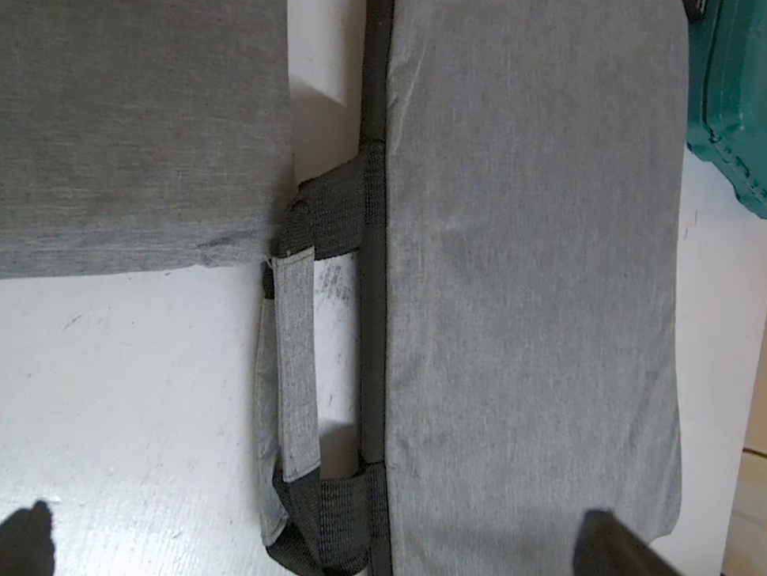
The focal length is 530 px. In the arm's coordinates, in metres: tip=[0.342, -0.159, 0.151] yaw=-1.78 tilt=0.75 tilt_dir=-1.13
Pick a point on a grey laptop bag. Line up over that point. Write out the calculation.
Grey laptop bag: at (526, 259)
Where the gripper would land: (103, 366)
Offset right in the image ≈ 0.216 m
Offset up in the image ≈ 0.031 m
Image right, in the arm's axes = (cos(yaw), sin(yaw)) = (cos(-1.78), sin(-1.78)) = (-0.208, -0.978)
Image up, in the arm's axes = (-sin(yaw), cos(yaw)) = (0.978, -0.208)
Move = offset right × image right + offset up × image up = 0.216 × (-0.208, -0.978) + 0.031 × (0.978, -0.208) = (-0.015, -0.218) m
Goal = tip + move = (0.342, -0.159) + (-0.015, -0.218) = (0.327, -0.377) m
Length of the move = √((-0.015)² + (-0.218)²) = 0.219 m
Lined up before moving (within 0.02 m)? 0.219 ≥ 0.02, so no
